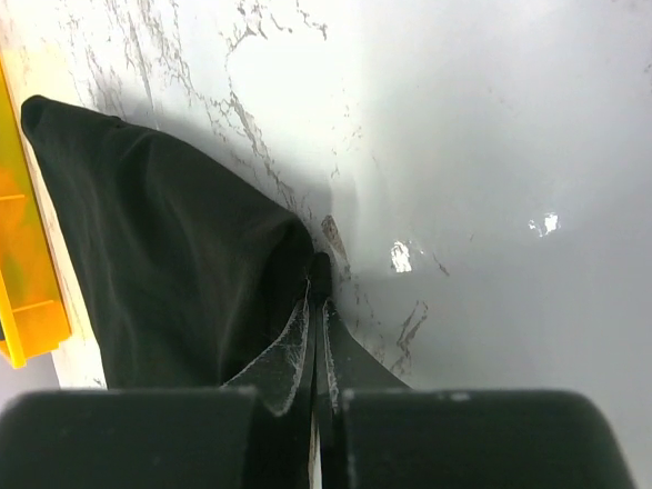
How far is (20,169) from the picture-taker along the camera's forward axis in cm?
48.8

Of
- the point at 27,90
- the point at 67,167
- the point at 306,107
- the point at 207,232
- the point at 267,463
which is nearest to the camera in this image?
the point at 267,463

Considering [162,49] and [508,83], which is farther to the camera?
[162,49]

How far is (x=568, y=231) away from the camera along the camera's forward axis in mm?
91

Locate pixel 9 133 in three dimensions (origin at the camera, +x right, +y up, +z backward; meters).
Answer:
(-0.358, 0.125, -0.484)

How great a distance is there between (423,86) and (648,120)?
0.05m

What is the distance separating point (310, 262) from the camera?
0.498ft

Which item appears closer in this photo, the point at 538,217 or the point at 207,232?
the point at 538,217

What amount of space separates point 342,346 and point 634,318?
0.196 ft

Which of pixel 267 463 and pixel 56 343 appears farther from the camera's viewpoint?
pixel 56 343

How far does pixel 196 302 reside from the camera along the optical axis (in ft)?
0.65

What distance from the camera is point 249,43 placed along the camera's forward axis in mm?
156

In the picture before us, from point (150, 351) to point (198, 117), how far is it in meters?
0.12

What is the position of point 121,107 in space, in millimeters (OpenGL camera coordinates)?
(-121, 81, -255)

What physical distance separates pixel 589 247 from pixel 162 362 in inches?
7.97

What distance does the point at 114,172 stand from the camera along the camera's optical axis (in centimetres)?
21.1

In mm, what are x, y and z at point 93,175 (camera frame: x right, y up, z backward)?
(-123, 37, -227)

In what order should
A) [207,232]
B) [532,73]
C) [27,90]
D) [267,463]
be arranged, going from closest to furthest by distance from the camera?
1. [267,463]
2. [532,73]
3. [207,232]
4. [27,90]

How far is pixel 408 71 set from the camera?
0.11 meters

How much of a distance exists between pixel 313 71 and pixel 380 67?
0.03 meters

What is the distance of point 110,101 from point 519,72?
25.2cm

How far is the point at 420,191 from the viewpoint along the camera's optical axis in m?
0.12

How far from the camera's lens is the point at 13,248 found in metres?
0.47
